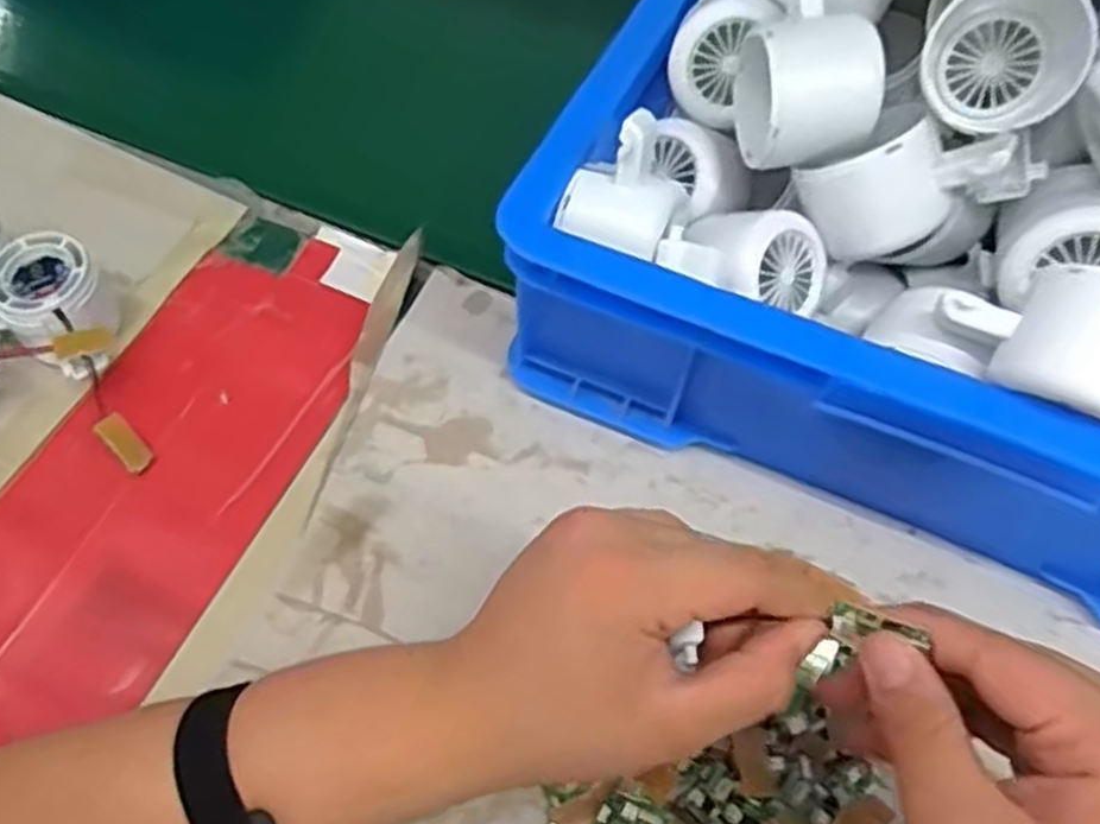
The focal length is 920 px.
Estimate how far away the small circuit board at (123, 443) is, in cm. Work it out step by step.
Edges: (98, 417), (146, 471)
Physical size ≈ 3.8 cm
Size in pixels = sqrt((146 - 98)^2 + (471 - 417)^2) = 72 px
Distance from the camera = focal length * physical size / size in pixels = 920 * 3.8 / 72 = 48.6 cm
